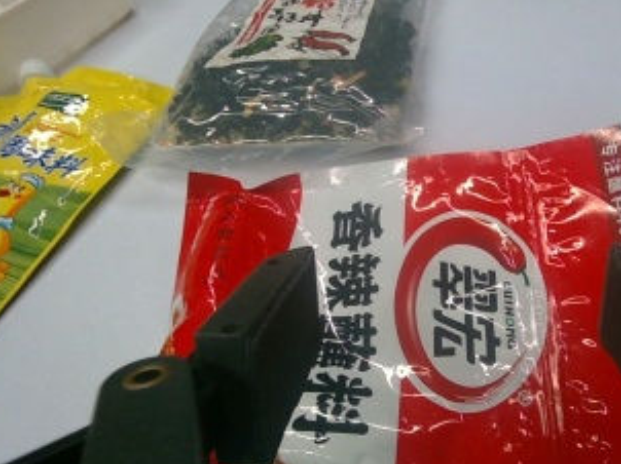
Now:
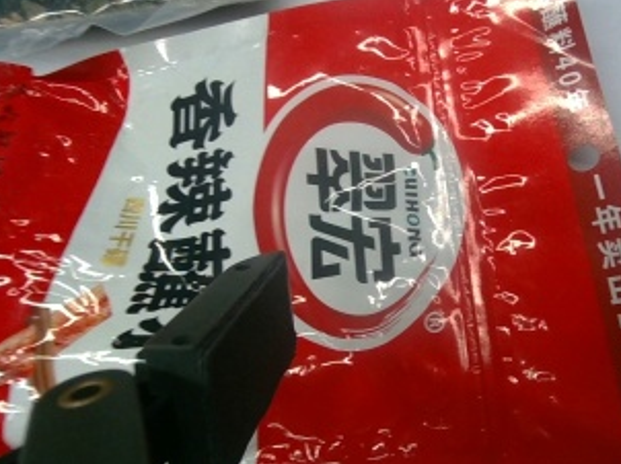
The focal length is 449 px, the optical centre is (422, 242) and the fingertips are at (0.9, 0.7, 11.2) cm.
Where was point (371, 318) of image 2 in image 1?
[477, 389]
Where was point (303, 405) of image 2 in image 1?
[427, 451]
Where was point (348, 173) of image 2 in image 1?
[462, 282]
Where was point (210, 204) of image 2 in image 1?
[362, 293]
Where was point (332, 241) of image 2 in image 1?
[449, 330]
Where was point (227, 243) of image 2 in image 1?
[374, 324]
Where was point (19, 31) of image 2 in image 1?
[227, 151]
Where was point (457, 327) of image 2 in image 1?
[540, 403]
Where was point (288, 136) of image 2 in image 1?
[421, 250]
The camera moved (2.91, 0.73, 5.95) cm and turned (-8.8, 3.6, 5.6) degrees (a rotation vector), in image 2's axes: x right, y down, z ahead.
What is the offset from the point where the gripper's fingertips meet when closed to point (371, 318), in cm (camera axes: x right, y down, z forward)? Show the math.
In image 1: (477, 389)
Lens distortion: small
Without the rotation = (477, 389) rotated by (8.8, -3.6, -5.6) degrees = (457, 311)
Disparity in x = 457 - 371 = 86 px
Pixels from centre = 457 - 422 = 35 px
Depth = (focal length × move right - pixels from centre × move ahead) / disparity = (449 × 2.91 - 35 × 5.95) / 86 = (1306.59 - 208.25) / 86 = 1098.34 / 86 = 12.8 cm
Right of the camera = (x - centre x) × depth / focal length = (371 - 422) × 12.8 / 449 = -1.5 cm
Down from the camera = (y - centre y) × depth / focal length = (318 - 242) × 12.8 / 449 = 2.2 cm
Offset = (right, down, depth) - fingertips = (-1.5, 2.2, 12.8) - (0.9, 0.7, 11.2) = (-2.4, 1.5, 1.6) cm
If I closed now, would that point be between the fingertips? no
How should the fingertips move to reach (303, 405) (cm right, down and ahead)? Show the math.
In image 1: (427, 451)
Lens distortion: small
Without the rotation = (427, 451) rotated by (8.8, -3.6, -5.6) degrees = (415, 372)
Disparity in x = 415 - 303 = 112 px
Pixels from centre = 415 - 422 = -7 px
Depth = (focal length × move right - pixels from centre × move ahead) / disparity = (449 × 2.91 - (-7) × 5.95) / 112 = (1306.59 - (-41.65)) / 112 = 1348.24 / 112 = 12.0 cm
Right of the camera = (x - centre x) × depth / focal length = (303 - 422) × 12.0 / 449 = -3.2 cm
Down from the camera = (y - centre y) × depth / focal length = (405 - 242) × 12.0 / 449 = 4.4 cm
Offset = (right, down, depth) - fingertips = (-3.2, 4.4, 12.0) - (0.9, 0.7, 11.2) = (-4.1, 3.7, 0.8) cm
If I closed now, would that point be between the fingertips? no
